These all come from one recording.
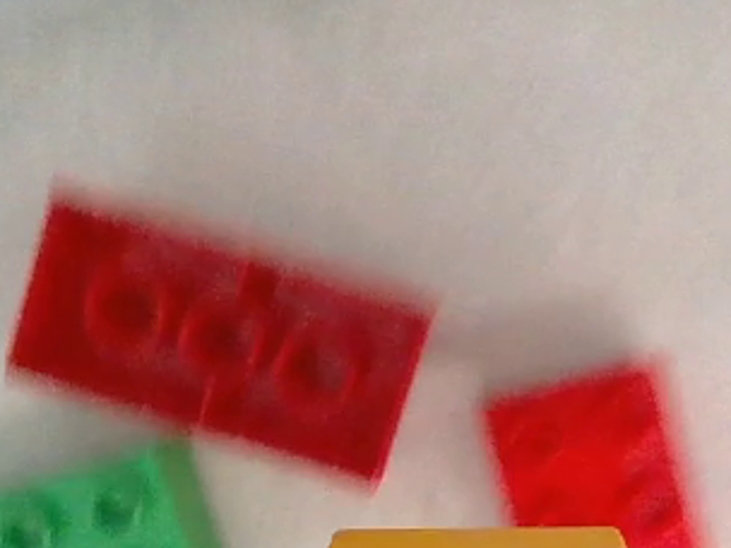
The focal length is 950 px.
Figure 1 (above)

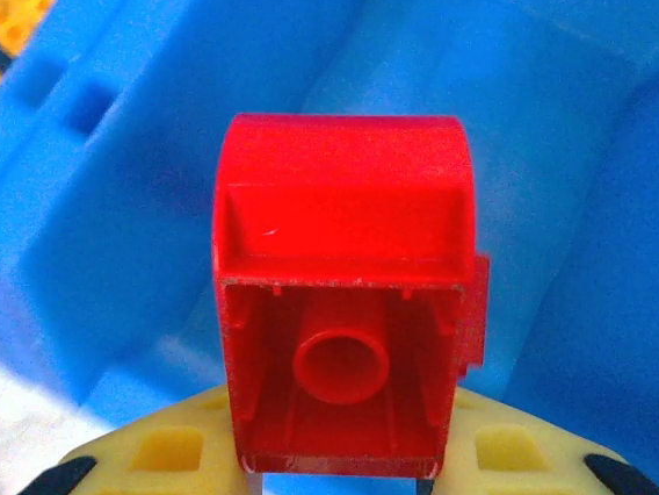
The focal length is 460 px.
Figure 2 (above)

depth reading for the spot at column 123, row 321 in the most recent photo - 0.13 m
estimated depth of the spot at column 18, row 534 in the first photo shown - 0.16 m
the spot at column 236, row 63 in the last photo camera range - 0.12 m
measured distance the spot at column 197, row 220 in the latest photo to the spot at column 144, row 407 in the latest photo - 0.06 m
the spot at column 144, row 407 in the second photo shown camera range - 0.13 m
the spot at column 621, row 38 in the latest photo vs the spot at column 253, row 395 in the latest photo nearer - The spot at column 253, row 395 in the latest photo
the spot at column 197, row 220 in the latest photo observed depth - 0.14 m
